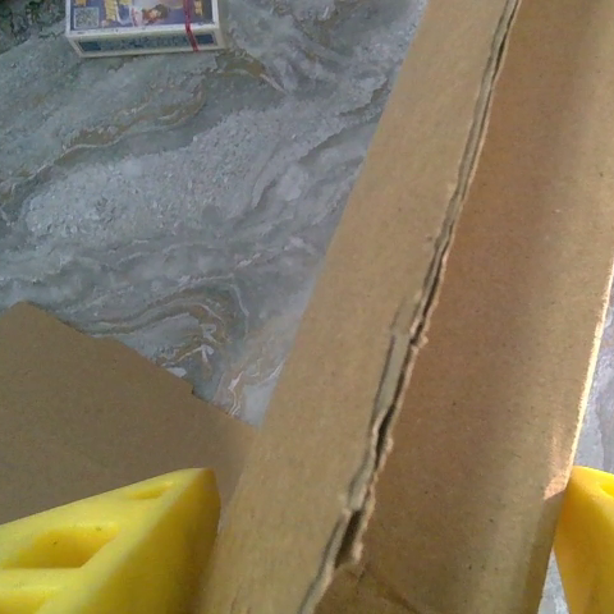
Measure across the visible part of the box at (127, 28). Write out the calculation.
True span ≈ 8.8 cm
Edge pixels: (67, 28), (221, 28)
Apparent span = 221 - 67 = 154 px
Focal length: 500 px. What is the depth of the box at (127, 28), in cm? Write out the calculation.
Distance = focal length · true span / apparent span = 500 · 8.8 / 154 = 28.6 cm
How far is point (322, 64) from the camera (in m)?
0.32
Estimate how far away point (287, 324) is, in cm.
27.5
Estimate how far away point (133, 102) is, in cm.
30.0
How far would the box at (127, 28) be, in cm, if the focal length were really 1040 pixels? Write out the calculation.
Distance = focal length · true span / apparent span = 1040 · 8.8 / 154 = 59.4 cm
